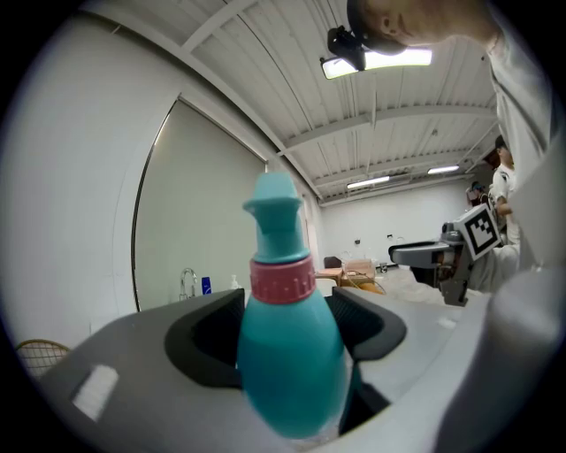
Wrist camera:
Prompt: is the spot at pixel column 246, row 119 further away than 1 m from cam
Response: Yep.

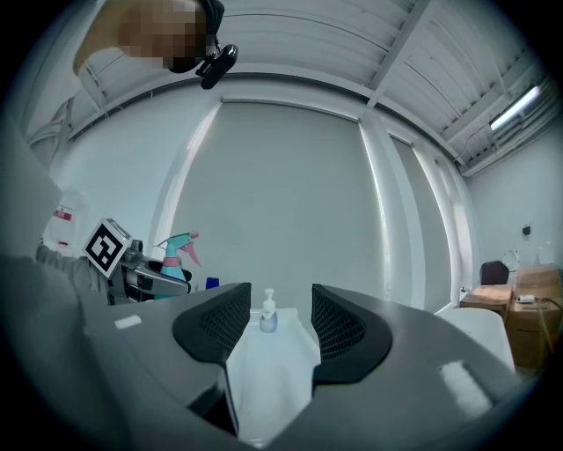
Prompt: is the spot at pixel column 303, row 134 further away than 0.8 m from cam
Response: Yep.

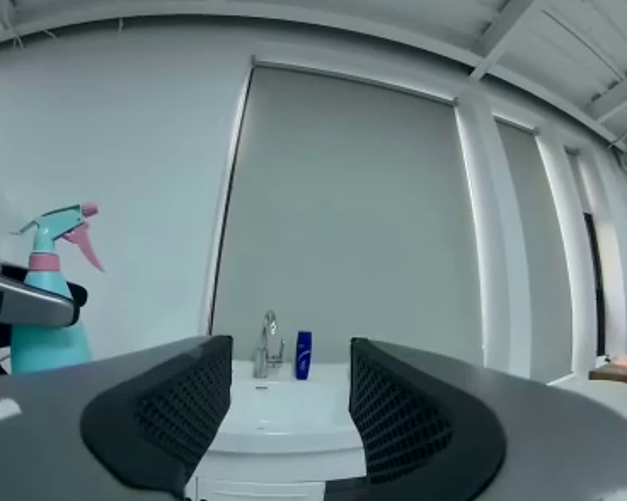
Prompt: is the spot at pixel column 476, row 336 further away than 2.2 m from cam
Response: Nope.

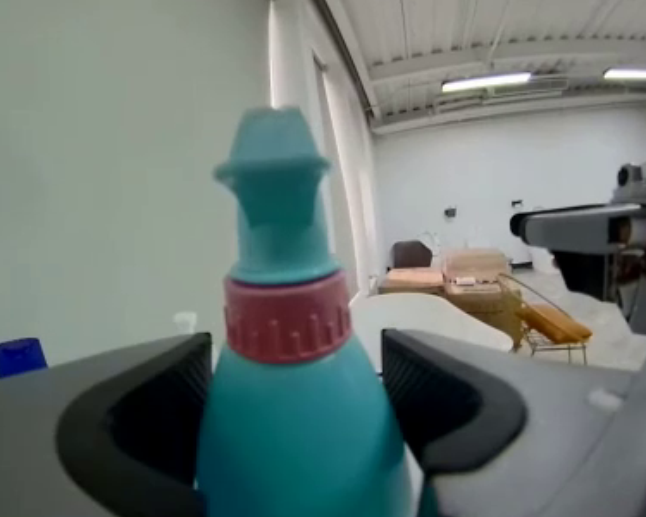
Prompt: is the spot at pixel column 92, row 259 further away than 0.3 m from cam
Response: Yep.

